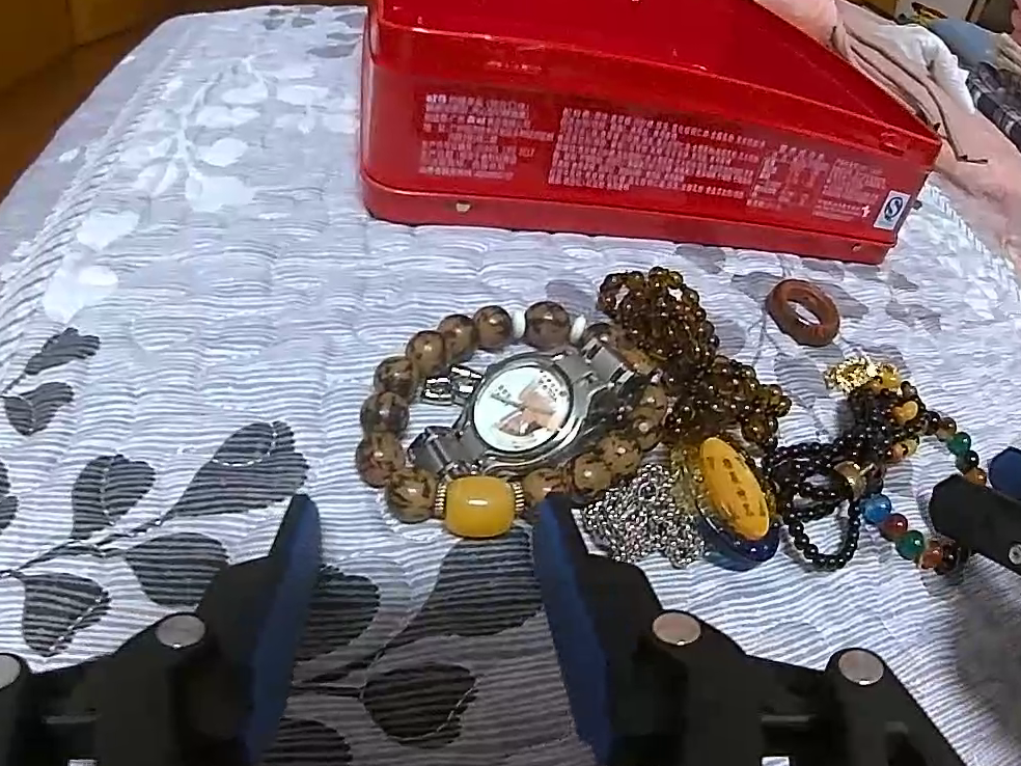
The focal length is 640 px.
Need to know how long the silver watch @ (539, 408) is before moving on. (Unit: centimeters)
5.4cm

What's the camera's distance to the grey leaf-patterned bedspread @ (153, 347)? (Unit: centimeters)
16.2cm

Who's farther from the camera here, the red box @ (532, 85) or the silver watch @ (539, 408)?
the red box

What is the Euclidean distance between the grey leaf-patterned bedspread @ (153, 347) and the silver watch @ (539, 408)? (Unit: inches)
4.0in

